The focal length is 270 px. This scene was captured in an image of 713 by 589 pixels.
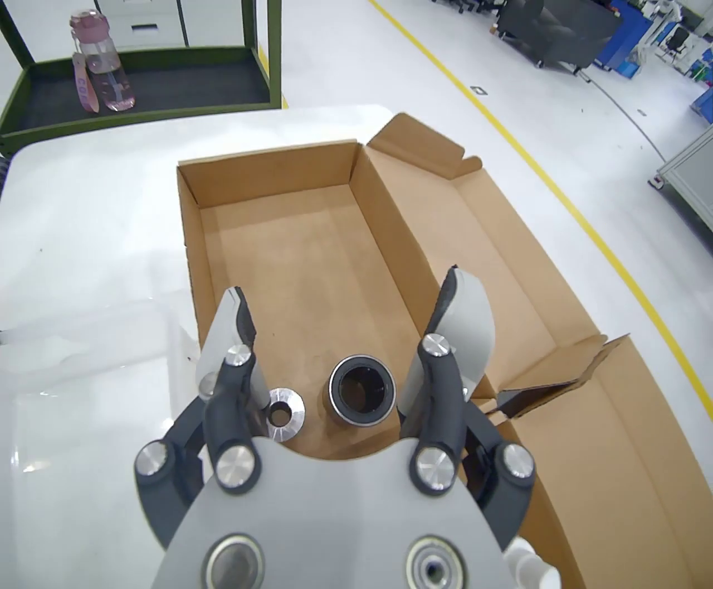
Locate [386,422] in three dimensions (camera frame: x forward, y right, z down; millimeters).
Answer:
(255, 41, 131)

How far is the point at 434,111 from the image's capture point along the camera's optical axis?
5.429 ft

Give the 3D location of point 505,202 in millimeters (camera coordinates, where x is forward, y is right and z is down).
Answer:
(429, 268, -140)

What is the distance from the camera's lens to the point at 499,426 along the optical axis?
0.21 meters

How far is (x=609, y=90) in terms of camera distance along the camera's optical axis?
9.061ft

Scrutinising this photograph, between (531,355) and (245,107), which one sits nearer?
(531,355)

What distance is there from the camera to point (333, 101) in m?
1.50

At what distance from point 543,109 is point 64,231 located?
2.97 meters

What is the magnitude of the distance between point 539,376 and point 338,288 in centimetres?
21.4

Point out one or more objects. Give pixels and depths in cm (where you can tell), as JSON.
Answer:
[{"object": "flat silver metal ring", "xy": [287, 413]}, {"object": "dark bore", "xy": [361, 390], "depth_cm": 23.9}]

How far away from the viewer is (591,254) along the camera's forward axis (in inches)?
51.63

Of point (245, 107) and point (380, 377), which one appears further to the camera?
point (245, 107)

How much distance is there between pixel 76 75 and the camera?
0.59 metres

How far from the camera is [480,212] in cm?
42.4

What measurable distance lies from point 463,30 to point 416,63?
51.76 inches

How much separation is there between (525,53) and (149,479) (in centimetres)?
409.5

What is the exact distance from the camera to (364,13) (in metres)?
2.29

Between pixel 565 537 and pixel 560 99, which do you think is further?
pixel 560 99
